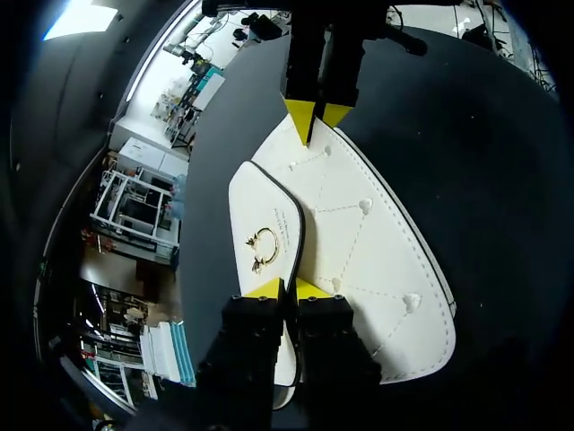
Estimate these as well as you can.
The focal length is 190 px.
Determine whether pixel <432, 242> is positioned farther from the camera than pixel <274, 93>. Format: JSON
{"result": false}

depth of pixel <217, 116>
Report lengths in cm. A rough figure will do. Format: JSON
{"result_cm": 66}

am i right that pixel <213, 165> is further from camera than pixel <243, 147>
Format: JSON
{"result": true}

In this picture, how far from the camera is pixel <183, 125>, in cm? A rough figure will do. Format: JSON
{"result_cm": 415}

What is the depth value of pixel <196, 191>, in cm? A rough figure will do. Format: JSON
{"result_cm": 49}

